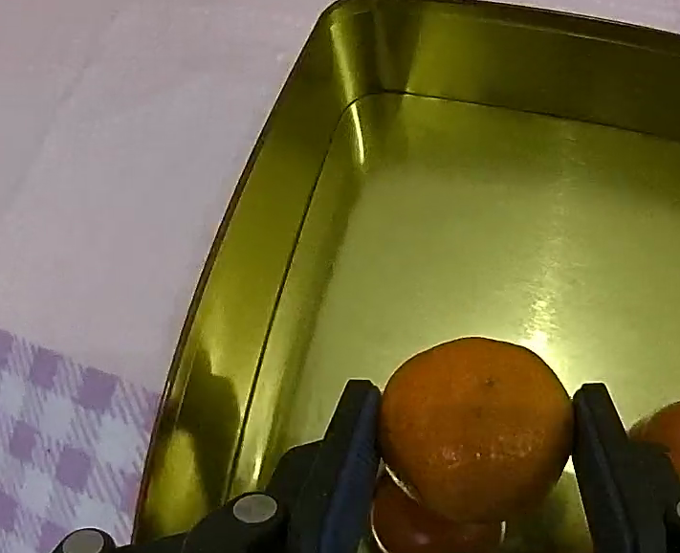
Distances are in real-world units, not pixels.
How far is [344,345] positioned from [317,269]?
0.98 inches

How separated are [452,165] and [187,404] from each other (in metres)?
0.109

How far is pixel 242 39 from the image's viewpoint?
222 millimetres

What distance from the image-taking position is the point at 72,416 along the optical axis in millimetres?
175

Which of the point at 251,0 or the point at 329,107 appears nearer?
the point at 329,107

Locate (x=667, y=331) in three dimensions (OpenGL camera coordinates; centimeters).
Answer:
(9.2, -1.7, -14.9)

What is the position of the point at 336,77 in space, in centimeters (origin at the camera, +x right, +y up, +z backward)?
(-0.3, 6.0, -17.4)

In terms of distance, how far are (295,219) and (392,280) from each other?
3.4 centimetres

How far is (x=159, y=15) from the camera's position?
24.0 cm

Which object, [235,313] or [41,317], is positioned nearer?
[235,313]

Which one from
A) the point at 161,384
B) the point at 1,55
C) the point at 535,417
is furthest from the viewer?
the point at 1,55

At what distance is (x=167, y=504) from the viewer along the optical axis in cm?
12.2

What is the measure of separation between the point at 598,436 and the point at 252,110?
0.537 feet

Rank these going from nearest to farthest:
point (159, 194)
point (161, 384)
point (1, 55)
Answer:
point (161, 384) → point (159, 194) → point (1, 55)

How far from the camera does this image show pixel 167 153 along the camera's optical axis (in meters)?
0.206

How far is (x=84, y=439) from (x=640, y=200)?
0.191 m

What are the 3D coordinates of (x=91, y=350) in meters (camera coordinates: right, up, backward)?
(-0.083, -0.025, -0.182)

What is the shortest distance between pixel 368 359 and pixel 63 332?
107mm

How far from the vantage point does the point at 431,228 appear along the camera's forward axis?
0.174 m

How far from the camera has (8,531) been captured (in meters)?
0.165

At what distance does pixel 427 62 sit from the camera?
0.569ft

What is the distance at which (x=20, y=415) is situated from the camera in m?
0.179

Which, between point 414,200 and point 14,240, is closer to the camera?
point 414,200
